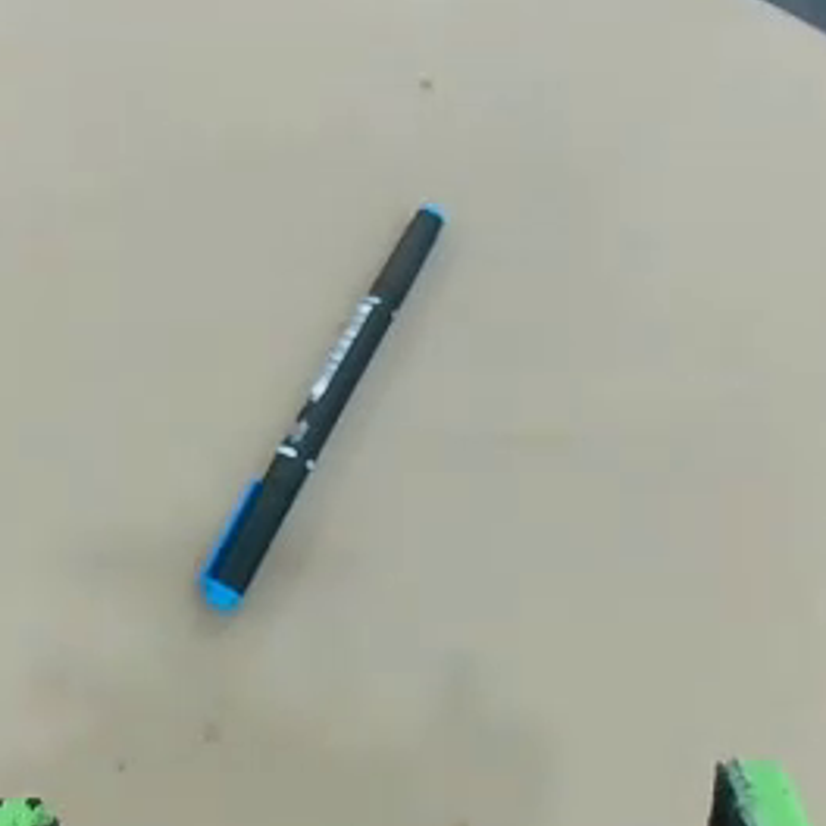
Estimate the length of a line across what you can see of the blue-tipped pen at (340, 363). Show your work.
Real size: about 13.3 cm
Opposite edges: (210, 606), (425, 207)
Size in pixels = sqrt((425 - 210)^2 + (606 - 207)^2) = 453 px
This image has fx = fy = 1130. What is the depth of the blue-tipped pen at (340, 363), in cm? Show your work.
Distance from the camera = focal length * real size / size in pixels = 1130 * 13.3 / 453 = 33.2 cm
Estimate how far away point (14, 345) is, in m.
0.306
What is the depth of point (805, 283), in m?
0.360
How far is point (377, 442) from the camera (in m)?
0.325
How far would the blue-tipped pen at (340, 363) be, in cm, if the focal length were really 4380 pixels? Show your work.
Distance from the camera = focal length * real size / size in pixels = 4380 * 13.3 / 453 = 128.6 cm
